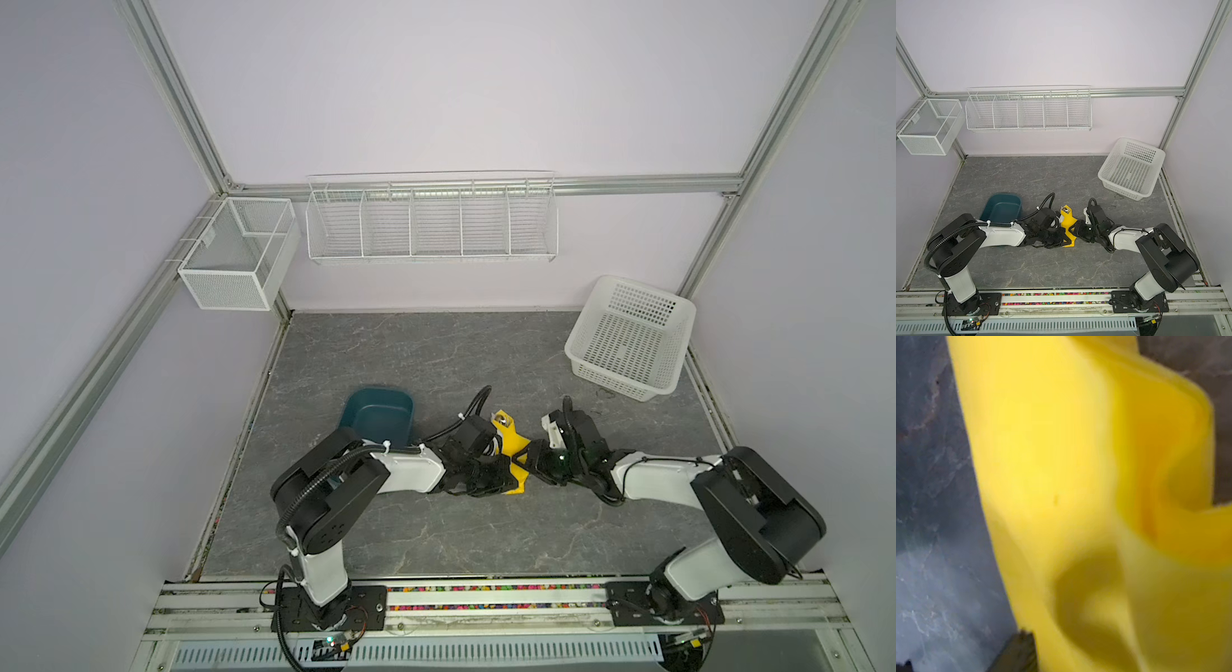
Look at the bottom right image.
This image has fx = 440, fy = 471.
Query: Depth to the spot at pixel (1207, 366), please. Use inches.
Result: 3.3
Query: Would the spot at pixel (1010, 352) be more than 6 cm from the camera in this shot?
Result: yep
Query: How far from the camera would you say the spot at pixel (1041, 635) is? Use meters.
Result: 0.129
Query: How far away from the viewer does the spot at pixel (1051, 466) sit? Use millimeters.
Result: 98
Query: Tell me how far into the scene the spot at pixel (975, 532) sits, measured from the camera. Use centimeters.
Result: 19.2
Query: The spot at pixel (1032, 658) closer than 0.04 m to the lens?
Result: nope
